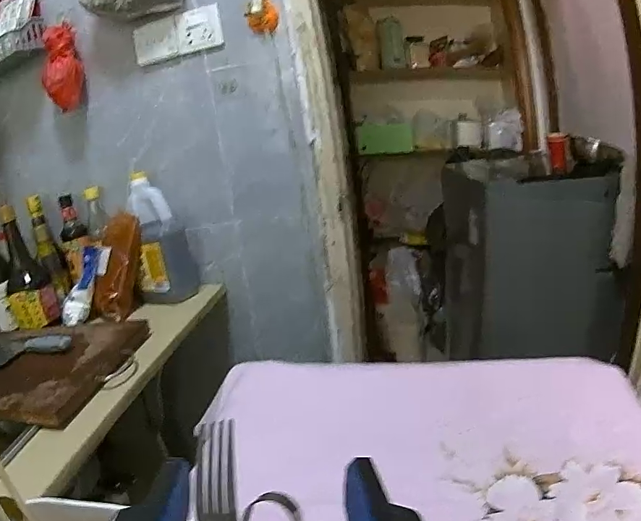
Q1. What's the front-to-back distance from the point at 103,346 to the point at 358,84, relative to the camera (centimetres)? Reply in plain English.
A1. 141.2 cm behind.

Q2. Give me the direct distance from the point at 313,182 to the point at 519,221. In centimetres, please. Reply in plain English.
A2. The distance is about 61.8 cm.

Q3. Check whether the distance from the camera to the point at 117,496 is below 30 cm.
A3. No.

Q4. Tell me the distance from the viewpoint to the point at 188,170. In centimetres, please. Reply in plain English.
A4. Roughly 81.2 cm from the viewpoint.

